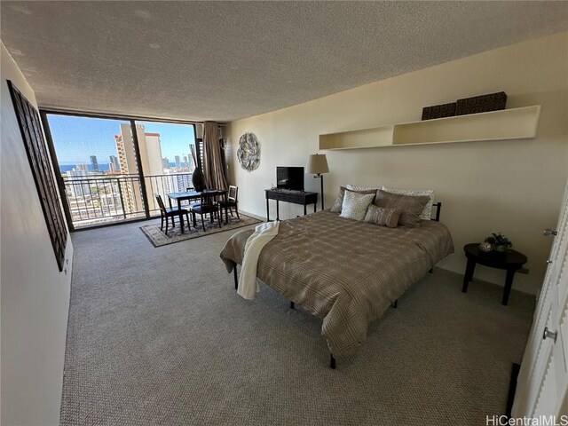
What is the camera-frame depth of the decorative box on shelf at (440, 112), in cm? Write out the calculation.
Opposite edges: (421, 114), (455, 108)
Real span across the view ≈ 38.6 cm
Apparent span = √((455 - 421)² + (114 - 108)²) = 35 px
Focal length ≈ 230 px
Distance = focal length × real span / apparent span = 230 × 38.6 / 35 = 253.7 cm
